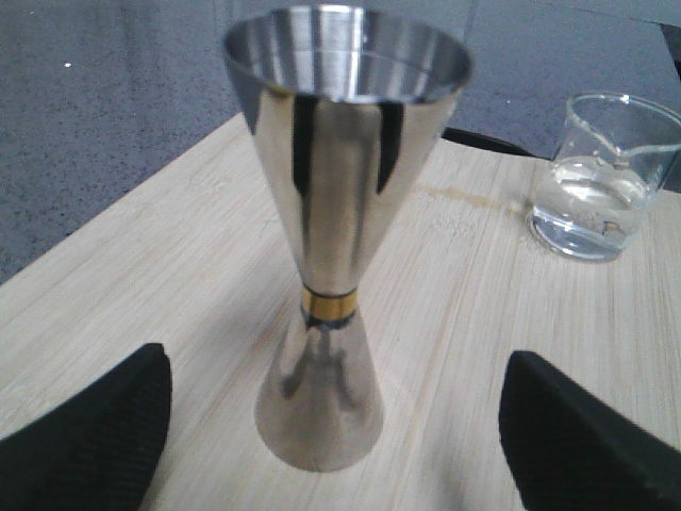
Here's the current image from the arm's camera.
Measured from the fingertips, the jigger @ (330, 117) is 61 mm away.
